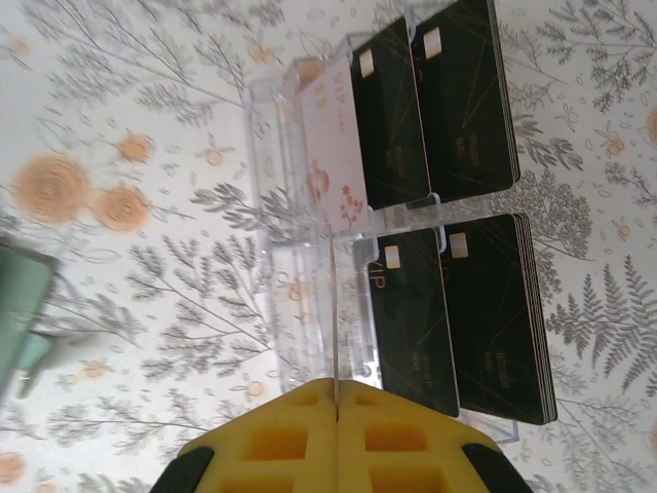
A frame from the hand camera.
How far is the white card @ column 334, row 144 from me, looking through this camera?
21.3 centimeters
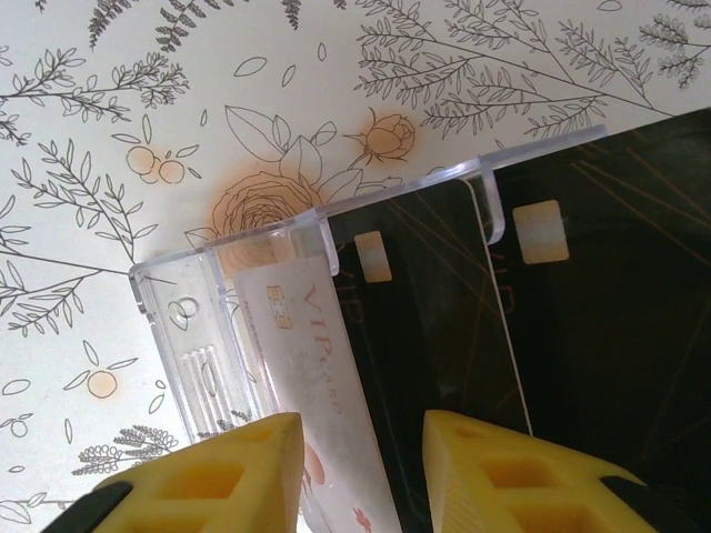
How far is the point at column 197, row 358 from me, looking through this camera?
15.3 centimeters
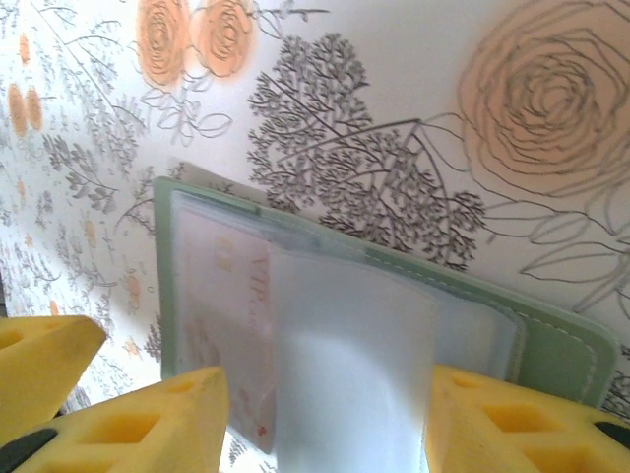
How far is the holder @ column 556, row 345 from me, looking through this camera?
7.9 centimeters
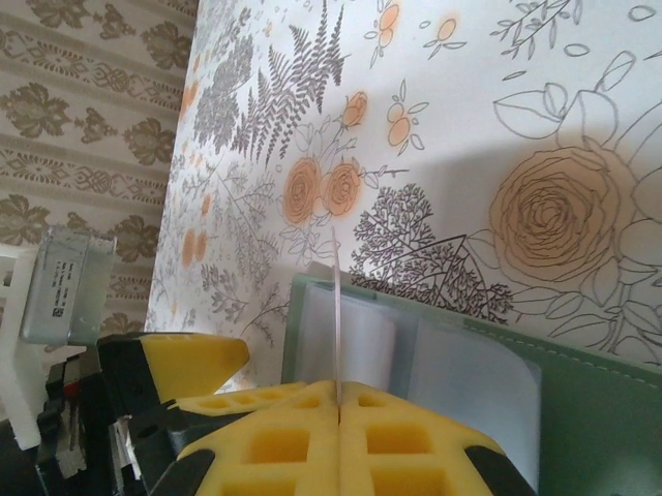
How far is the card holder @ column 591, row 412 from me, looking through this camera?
9.9 centimeters
